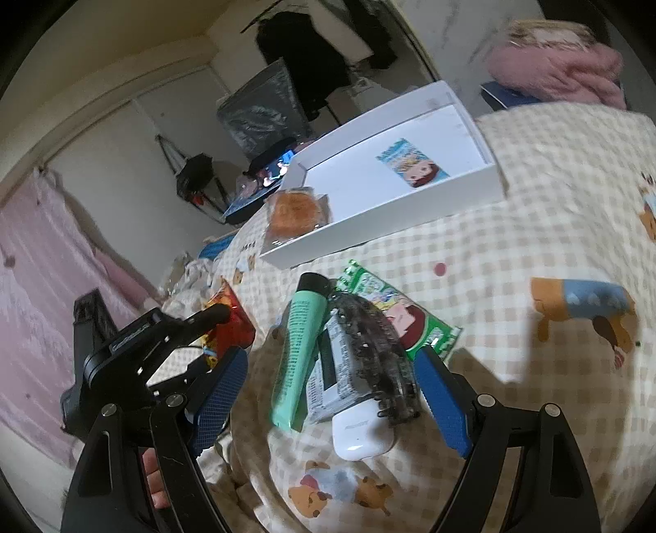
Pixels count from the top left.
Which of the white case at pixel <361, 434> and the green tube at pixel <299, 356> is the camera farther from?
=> the green tube
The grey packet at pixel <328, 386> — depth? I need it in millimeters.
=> around 169 mm
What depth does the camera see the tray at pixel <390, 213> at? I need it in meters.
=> around 0.20 m
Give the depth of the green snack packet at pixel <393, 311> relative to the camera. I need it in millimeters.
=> around 182 mm
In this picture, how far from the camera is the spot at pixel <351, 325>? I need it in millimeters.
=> around 178 mm
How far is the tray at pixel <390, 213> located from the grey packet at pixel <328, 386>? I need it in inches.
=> around 6 in
